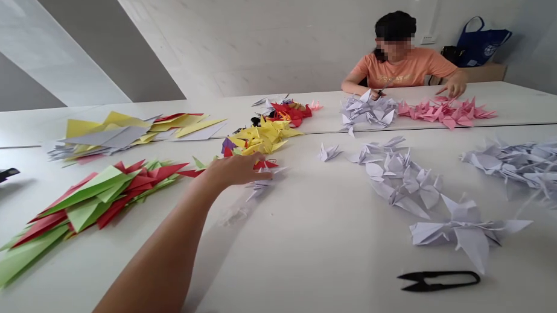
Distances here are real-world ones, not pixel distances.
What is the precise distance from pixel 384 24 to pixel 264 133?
0.942 metres

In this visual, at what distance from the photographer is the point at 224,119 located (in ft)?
2.982

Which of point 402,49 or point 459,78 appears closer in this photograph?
point 459,78

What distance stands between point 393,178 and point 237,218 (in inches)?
13.36

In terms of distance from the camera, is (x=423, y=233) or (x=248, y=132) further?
(x=248, y=132)

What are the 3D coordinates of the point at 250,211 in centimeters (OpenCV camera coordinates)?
(-5.1, 14.3, 43.1)

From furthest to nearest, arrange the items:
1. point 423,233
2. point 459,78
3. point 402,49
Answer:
point 402,49 → point 459,78 → point 423,233

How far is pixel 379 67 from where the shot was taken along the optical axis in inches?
38.03

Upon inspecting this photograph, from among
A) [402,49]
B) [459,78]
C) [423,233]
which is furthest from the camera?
[402,49]

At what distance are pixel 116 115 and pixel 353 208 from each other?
44.23 inches

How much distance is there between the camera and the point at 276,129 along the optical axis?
26.10 inches

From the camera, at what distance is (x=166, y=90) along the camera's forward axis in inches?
73.84

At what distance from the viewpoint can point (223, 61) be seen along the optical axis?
2036 millimetres

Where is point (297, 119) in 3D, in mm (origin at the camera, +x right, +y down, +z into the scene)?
(74, -191, 734)

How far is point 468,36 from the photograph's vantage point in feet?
3.692

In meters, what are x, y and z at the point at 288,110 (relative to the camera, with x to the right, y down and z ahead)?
(0.038, -0.242, 0.741)

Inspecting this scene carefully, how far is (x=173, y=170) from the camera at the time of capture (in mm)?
593

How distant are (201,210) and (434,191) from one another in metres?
0.400

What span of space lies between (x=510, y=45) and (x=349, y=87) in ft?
5.126

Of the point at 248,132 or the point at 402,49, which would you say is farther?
the point at 402,49

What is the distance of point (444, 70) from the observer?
79.3 cm

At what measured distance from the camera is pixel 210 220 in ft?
1.452

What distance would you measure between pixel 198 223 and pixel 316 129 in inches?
19.74
